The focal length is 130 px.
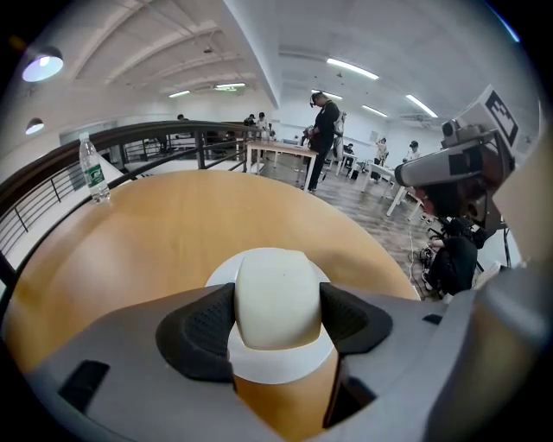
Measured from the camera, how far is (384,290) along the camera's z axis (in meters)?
0.153

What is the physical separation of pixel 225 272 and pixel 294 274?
106mm

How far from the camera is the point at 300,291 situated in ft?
0.244

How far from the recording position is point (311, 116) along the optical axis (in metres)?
4.867

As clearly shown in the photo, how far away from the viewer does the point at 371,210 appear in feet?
7.225

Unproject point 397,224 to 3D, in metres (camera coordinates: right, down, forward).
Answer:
(2.285, 0.088, 1.936)

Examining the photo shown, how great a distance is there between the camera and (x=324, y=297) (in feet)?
0.250

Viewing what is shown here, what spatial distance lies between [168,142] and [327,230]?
18.297 ft

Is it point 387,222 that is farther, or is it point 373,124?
point 373,124

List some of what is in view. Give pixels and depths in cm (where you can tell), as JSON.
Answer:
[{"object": "round wooden table", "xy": [174, 224], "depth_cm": 21.5}, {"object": "dark railing", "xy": [174, 135]}, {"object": "round white plate", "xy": [282, 363]}, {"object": "water bottle", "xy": [92, 169]}]

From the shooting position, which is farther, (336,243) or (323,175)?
(323,175)

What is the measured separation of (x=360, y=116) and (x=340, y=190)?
16.856 feet

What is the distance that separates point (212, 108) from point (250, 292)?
7.509 meters

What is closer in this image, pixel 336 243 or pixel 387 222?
pixel 336 243

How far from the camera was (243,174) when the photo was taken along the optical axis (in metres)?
0.473

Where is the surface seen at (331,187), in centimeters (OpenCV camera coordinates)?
(126.1, -73.5, 283.9)

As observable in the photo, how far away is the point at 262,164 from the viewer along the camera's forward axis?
11.484ft

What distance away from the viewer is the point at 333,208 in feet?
1.136
